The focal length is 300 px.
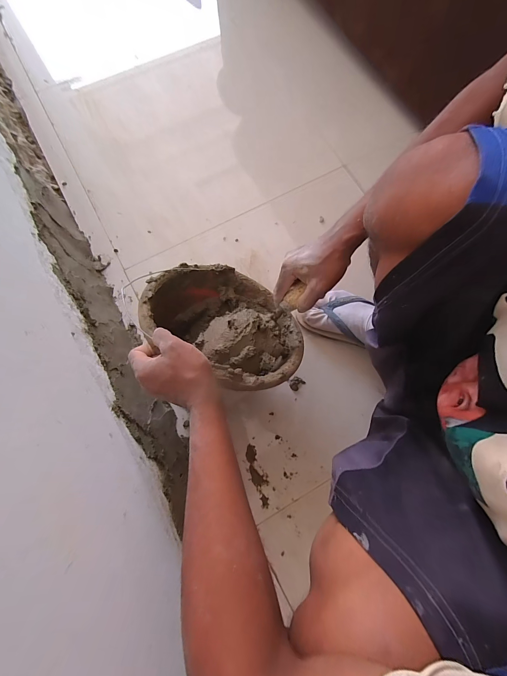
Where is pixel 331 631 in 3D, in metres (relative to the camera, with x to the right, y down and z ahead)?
(0.048, 0.182, 0.183)

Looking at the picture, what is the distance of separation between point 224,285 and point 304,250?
18.3 cm

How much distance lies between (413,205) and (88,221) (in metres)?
0.729

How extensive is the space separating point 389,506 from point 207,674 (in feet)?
0.580

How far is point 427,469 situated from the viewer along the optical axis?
0.992 feet

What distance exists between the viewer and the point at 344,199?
0.734 m

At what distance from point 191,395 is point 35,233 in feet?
1.261

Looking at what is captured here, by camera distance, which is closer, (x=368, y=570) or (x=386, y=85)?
(x=368, y=570)

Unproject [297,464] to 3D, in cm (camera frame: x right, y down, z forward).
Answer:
(8.7, 24.8, 58.0)

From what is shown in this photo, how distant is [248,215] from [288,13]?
0.575m

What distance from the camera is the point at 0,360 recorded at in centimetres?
29.8

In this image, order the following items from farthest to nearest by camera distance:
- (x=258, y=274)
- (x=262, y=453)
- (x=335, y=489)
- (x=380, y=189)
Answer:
(x=258, y=274)
(x=262, y=453)
(x=335, y=489)
(x=380, y=189)

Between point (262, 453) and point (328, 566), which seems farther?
point (262, 453)

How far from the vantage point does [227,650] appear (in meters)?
0.184

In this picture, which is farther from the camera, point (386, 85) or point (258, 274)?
point (386, 85)

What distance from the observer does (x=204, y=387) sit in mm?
331

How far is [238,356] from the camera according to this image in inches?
16.43

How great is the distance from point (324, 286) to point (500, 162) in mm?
228

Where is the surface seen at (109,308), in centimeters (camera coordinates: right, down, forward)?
(-30.4, -6.2, 62.3)

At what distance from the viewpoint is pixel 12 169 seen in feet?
1.702

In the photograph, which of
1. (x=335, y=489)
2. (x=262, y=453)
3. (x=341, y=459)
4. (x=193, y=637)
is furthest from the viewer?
(x=262, y=453)

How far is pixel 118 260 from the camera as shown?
2.246 feet

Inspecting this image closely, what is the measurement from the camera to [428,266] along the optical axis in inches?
9.23
